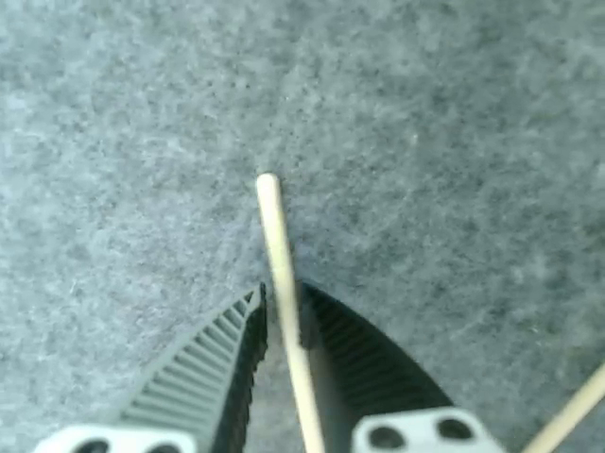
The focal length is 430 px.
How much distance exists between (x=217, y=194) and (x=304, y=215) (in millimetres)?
25

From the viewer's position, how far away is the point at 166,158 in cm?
11.4

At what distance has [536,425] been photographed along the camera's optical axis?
0.461 feet

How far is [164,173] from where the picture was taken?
0.379ft

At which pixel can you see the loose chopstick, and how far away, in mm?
(567, 415), 137 mm

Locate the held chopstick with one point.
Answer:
[275,227]

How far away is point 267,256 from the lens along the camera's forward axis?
12.3 cm

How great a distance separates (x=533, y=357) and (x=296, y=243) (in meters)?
0.083

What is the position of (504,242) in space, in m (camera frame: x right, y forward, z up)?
(0.059, 0.123, -0.004)

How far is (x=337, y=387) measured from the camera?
3.42 inches

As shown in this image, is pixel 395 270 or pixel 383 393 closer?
pixel 383 393

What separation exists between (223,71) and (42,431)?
0.414ft

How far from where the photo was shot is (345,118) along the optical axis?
0.113 metres

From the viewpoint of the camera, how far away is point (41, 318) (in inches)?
4.98

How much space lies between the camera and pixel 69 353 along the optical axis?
0.130 metres

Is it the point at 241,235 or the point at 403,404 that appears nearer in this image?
the point at 403,404

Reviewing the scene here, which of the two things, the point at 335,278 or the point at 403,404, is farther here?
the point at 335,278

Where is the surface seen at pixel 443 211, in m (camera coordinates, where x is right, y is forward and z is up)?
(0.040, 0.120, 0.004)

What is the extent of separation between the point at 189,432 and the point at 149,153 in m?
0.071
